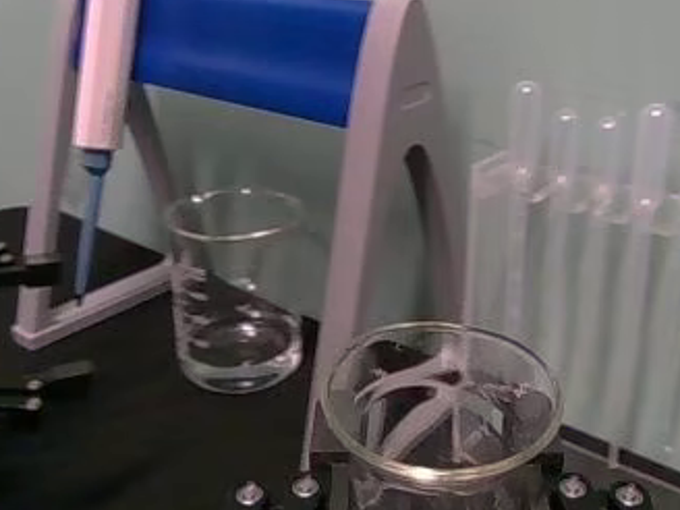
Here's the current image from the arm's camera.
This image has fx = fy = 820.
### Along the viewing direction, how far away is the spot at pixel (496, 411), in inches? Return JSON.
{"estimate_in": 6.6}

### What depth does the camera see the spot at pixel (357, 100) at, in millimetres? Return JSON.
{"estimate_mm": 416}

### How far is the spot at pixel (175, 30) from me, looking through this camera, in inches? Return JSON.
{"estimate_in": 20.0}

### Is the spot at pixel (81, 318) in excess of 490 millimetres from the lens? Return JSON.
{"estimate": true}

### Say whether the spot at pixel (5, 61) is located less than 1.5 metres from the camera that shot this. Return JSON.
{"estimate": true}

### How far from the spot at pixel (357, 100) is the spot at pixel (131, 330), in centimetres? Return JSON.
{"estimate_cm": 31.5}

